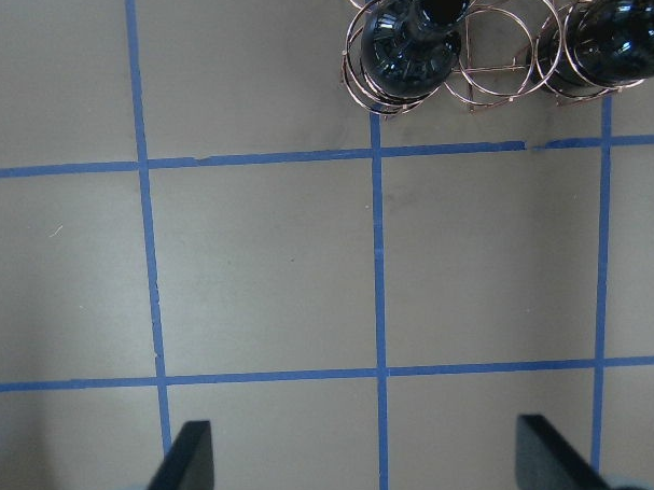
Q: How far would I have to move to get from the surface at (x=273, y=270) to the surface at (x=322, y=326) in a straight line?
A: Around 8.3 cm
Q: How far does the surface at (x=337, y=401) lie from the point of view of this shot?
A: Around 56.2 cm
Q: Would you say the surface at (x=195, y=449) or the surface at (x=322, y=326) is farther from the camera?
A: The surface at (x=322, y=326)
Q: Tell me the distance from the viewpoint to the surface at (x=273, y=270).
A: Around 54.2 cm
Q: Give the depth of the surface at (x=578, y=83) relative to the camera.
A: Around 43.5 cm
